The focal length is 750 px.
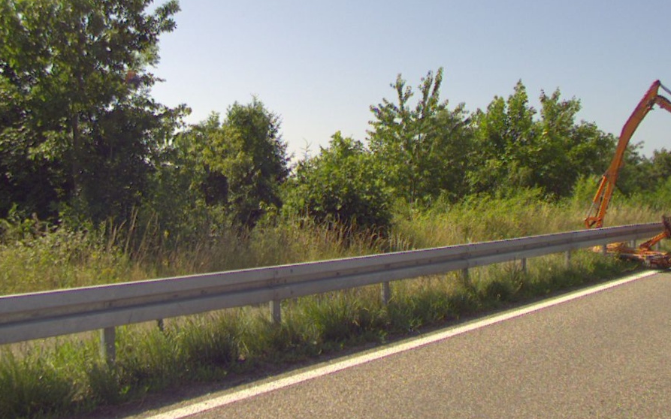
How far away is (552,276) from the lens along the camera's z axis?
11629mm

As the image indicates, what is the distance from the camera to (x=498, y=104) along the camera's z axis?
3577cm

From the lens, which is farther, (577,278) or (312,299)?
(577,278)

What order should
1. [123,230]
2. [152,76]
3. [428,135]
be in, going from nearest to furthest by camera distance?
1. [123,230]
2. [152,76]
3. [428,135]

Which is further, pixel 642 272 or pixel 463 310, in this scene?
pixel 642 272

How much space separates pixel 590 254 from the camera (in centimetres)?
1519

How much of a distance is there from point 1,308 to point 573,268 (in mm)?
8732

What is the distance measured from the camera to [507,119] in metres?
36.5

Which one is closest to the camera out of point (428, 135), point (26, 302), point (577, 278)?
point (26, 302)

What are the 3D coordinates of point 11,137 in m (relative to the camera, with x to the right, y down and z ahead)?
(-6.97, -1.49, 15.19)

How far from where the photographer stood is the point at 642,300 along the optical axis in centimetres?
1065

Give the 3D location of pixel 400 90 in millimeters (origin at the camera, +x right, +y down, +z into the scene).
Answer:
(2145, -3975, 26426)

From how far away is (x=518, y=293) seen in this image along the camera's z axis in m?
10.4

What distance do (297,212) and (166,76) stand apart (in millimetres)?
4487

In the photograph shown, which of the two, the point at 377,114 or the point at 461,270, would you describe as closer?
the point at 461,270

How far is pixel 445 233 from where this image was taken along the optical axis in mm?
18744

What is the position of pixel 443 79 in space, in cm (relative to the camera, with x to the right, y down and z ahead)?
(354, -421, 2604)

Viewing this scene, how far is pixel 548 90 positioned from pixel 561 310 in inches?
1217

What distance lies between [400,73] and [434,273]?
18.0m

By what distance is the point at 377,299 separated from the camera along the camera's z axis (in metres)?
8.58

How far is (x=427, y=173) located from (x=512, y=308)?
16774 millimetres

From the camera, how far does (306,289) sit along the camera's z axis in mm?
7273

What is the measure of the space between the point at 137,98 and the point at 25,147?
2760mm
